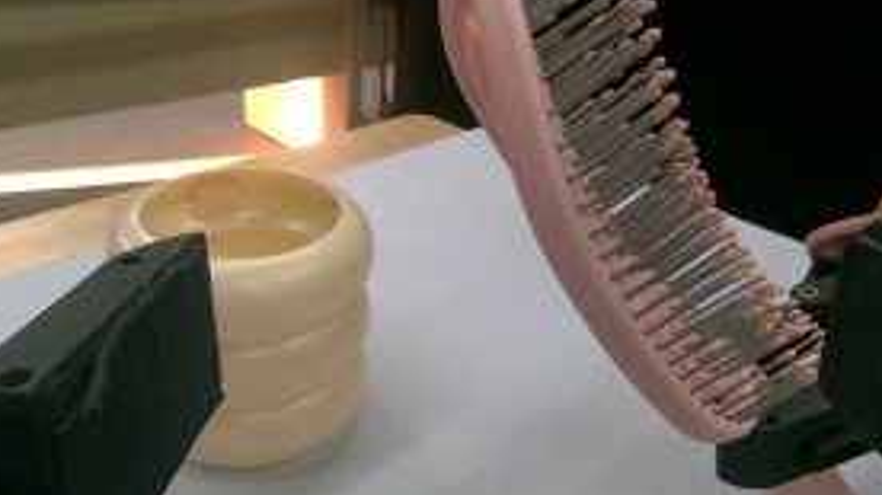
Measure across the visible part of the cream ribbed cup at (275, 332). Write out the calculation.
True span ≈ 13.2 cm
Endpoints: (212, 170), (321, 450)
Span in pixels = sqrt((321 - 212)^2 + (450 - 170)^2) = 300 px
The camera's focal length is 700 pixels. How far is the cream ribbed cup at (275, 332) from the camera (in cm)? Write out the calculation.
Distance from the camera = focal length * true span / span in pixels = 700 * 13.2 / 300 = 30.8 cm
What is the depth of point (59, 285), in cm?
38.7
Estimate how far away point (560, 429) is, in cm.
32.5
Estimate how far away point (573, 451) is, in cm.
31.4
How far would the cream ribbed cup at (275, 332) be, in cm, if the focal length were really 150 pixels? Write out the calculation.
Distance from the camera = focal length * true span / span in pixels = 150 * 13.2 / 300 = 6.6 cm
